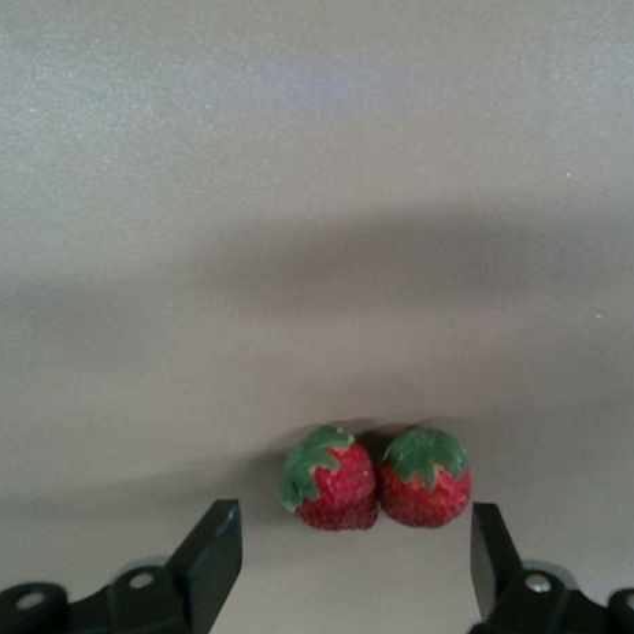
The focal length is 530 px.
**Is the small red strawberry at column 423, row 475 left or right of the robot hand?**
right

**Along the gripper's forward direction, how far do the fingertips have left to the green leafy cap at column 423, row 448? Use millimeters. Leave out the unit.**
8

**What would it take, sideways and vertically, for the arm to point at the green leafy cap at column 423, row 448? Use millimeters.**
20 to the right, then 21 up

